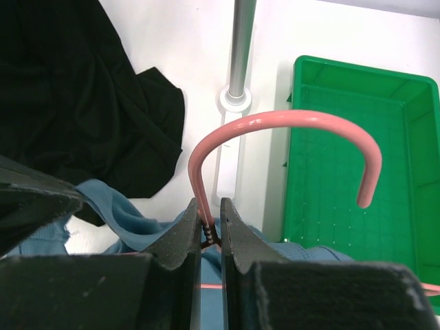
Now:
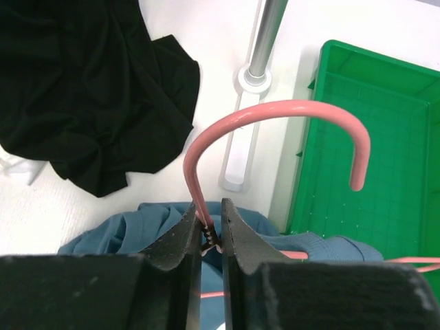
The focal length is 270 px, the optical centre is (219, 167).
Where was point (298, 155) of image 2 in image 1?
[284, 165]
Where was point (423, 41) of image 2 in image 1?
[391, 46]
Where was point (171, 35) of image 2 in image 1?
[154, 67]
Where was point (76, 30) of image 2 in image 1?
[66, 73]
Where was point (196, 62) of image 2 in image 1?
[179, 89]
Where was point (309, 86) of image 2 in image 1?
[288, 100]
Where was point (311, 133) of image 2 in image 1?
[292, 143]
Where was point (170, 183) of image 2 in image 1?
[166, 205]
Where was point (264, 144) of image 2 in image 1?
[251, 159]
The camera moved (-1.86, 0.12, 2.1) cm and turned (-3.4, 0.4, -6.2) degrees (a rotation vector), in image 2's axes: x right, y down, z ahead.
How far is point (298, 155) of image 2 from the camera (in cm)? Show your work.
In image 1: (284, 165)
Lens distortion: small
With the camera's turn undone = (284, 165) rotated by (3.4, -0.4, 6.2) degrees = (283, 156)
Disparity in x = 283 − 298 = -15 px
Pixels from centre = 283 − 219 = 64 px
Depth = (focal length × move right − pixels from centre × move ahead) ÷ disparity = (270 × (-1.86) − 64 × 2.1) ÷ (-15) = (-502.2 − 134.4) ÷ (-15) = -636.6 ÷ (-15) = 42.4 cm
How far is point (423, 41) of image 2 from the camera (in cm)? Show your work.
In image 1: (391, 46)
Lens distortion: small
With the camera's turn undone = (391, 46) rotated by (3.4, -0.4, 6.2) degrees = (406, 47)
Disparity in x = 406 − 423 = -17 px
Pixels from centre = 406 − 219 = 187 px
Depth = (focal length × move right − pixels from centre × move ahead) ÷ disparity = (270 × (-1.86) − 187 × 2.1) ÷ (-17) = (-502.2 − 392.7) ÷ (-17) = -894.9 ÷ (-17) = 52.6 cm
